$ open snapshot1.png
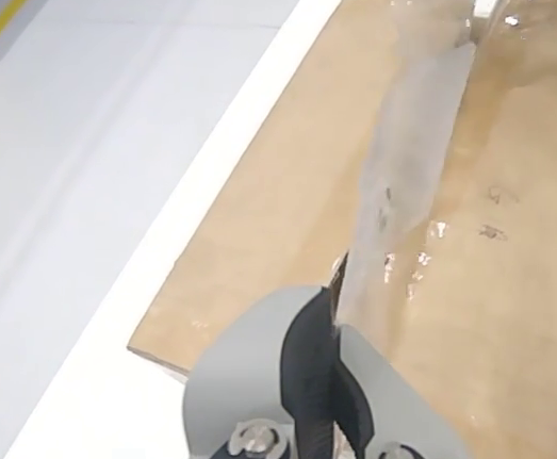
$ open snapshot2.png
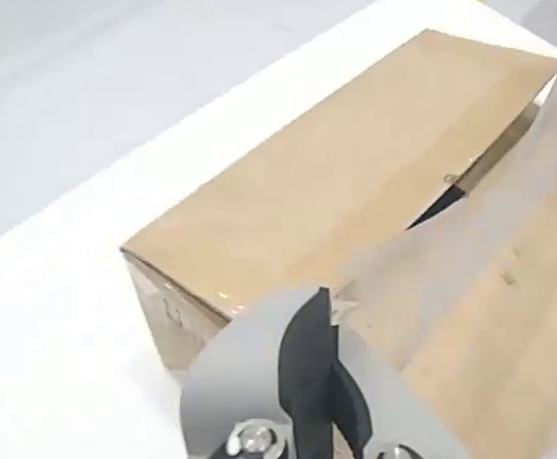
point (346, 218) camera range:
28.0 centimetres
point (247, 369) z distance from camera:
10.2 centimetres
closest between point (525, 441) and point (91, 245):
Point (525, 441)
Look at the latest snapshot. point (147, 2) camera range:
175.8 centimetres
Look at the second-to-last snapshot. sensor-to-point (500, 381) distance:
21.6 centimetres
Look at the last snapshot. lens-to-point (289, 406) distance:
10.2 centimetres
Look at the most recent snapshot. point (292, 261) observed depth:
25.9 centimetres
